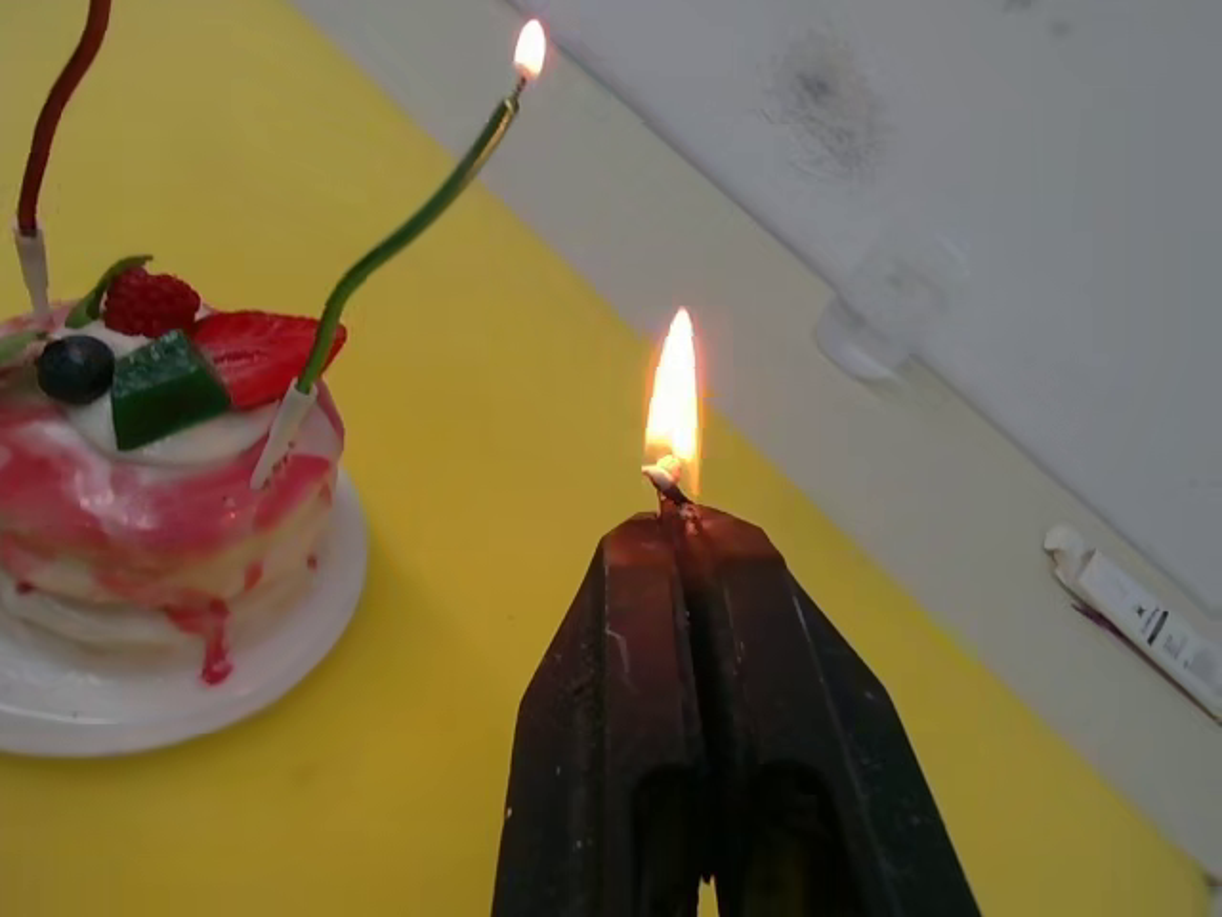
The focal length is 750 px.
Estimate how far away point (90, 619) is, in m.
0.168
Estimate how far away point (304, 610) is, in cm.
21.0
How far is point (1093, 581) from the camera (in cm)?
55.0
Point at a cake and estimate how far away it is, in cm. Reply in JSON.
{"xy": [142, 535], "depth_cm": 15.0}
